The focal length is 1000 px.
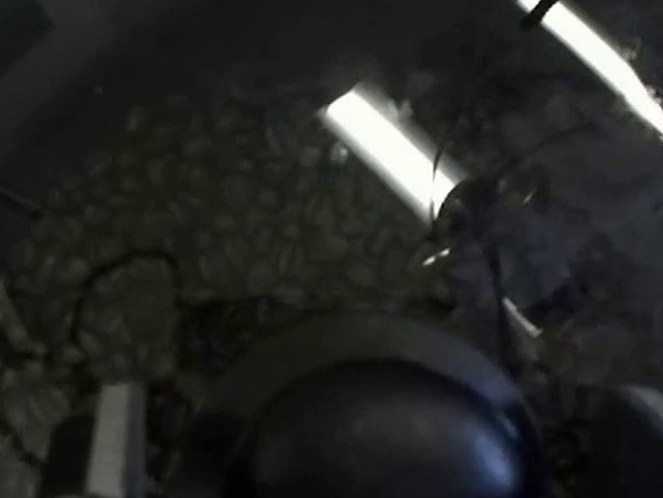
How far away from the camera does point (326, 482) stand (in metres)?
0.16

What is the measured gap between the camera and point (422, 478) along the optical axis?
0.534 ft

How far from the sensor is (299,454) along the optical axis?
163 mm

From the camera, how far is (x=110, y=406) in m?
0.15
